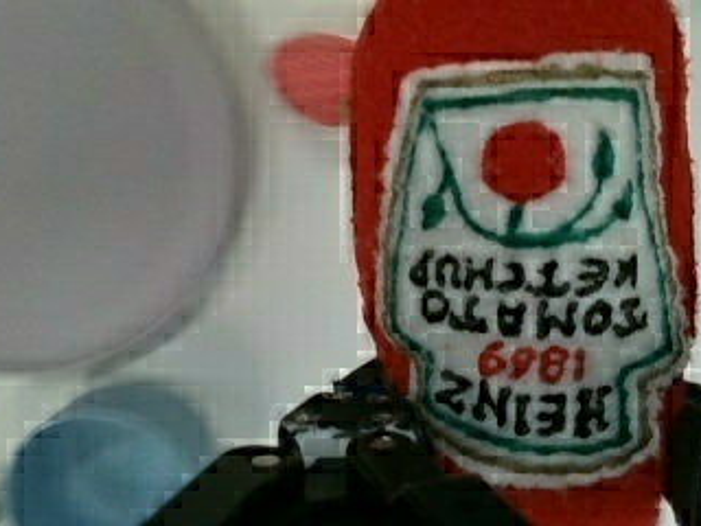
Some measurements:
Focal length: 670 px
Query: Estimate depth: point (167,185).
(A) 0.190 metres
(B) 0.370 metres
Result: (B) 0.370 metres
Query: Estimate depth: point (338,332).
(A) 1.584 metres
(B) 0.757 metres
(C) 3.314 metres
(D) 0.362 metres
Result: (D) 0.362 metres
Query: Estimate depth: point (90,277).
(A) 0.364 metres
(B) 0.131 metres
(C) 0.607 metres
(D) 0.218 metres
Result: (A) 0.364 metres
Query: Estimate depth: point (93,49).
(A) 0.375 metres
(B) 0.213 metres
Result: (A) 0.375 metres
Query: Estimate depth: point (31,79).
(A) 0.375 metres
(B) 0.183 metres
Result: (A) 0.375 metres
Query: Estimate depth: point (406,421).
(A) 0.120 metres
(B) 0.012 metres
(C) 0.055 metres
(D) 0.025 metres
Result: (A) 0.120 metres
